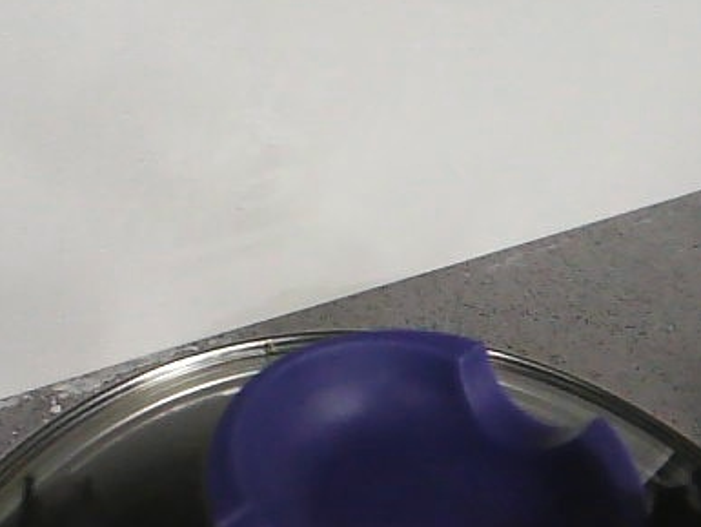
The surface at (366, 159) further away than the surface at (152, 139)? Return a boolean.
True

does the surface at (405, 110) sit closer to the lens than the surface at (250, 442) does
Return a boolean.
False

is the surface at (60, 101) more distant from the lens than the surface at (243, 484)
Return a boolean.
True

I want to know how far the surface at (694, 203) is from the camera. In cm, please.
60 cm

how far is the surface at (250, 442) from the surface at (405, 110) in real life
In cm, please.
33 cm

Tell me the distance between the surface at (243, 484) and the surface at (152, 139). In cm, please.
28 cm

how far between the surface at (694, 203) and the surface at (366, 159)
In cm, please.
27 cm

